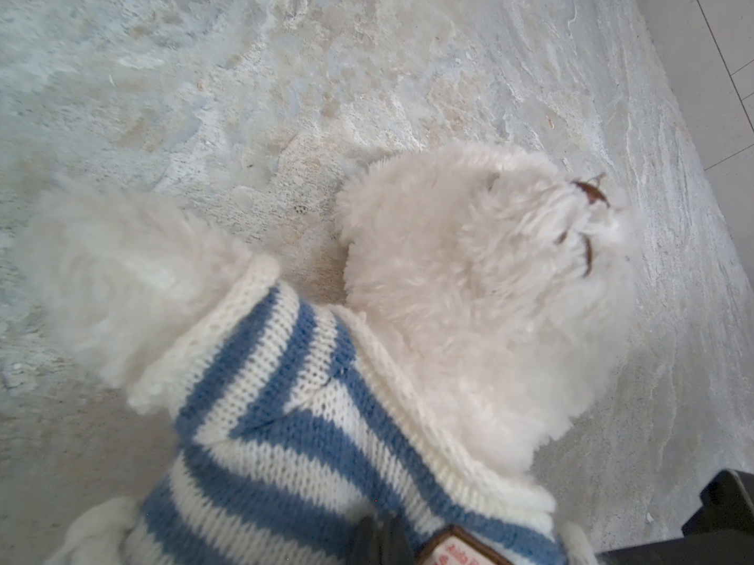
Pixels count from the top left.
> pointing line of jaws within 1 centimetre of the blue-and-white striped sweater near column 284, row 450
No
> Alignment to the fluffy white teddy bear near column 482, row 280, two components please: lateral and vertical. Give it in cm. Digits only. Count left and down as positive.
(-3.3, -5.2)
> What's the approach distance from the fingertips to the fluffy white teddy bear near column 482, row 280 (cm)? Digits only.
4.1
